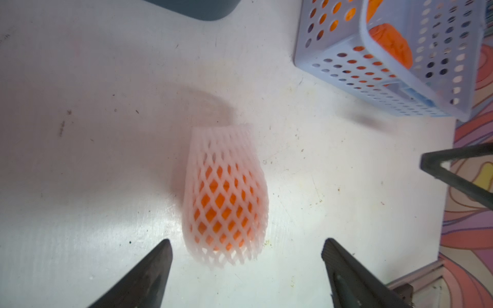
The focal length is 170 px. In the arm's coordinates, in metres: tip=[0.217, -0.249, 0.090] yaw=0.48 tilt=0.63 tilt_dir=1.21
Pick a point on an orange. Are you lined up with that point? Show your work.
Orange: at (219, 213)
Spot straight below the gripper: (233, 233)
Error right in the image: about -0.008 m
Error up in the image: about 0.013 m
Image right, in the arm's axes = (cos(yaw), sin(yaw)) = (cos(0.48), sin(0.48)) = (0.887, 0.462)
Image up, in the arm's axes = (-sin(yaw), cos(yaw)) = (-0.462, 0.887)
Move = error right * image right + error up * image up = -0.008 * (0.887, 0.462) + 0.013 * (-0.462, 0.887) = (-0.013, 0.008) m
New position = tip + move = (0.217, -0.249) + (-0.013, 0.008) = (0.204, -0.241) m
Distance to move = sqrt((-0.013)^2 + 0.008^2) = 0.015 m
Lined up (within 0.02 m)? 0.015 < 0.02, so yes
